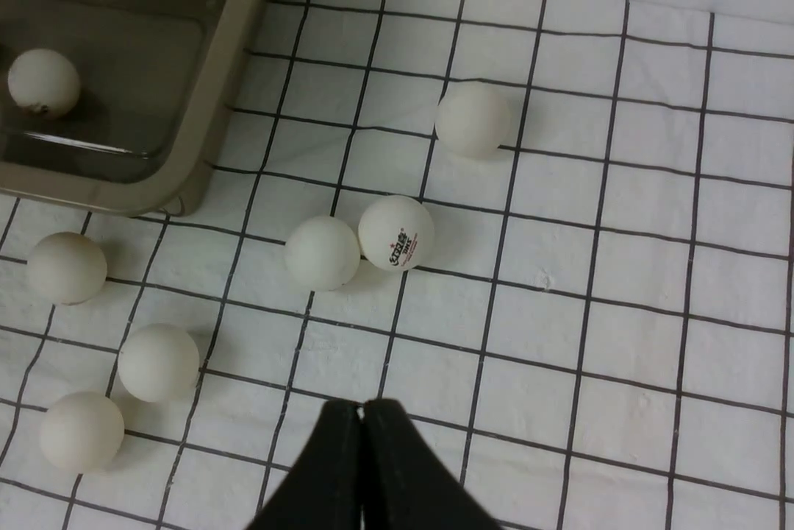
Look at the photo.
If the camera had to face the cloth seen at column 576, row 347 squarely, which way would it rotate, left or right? right
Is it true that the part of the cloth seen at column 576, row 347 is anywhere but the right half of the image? no
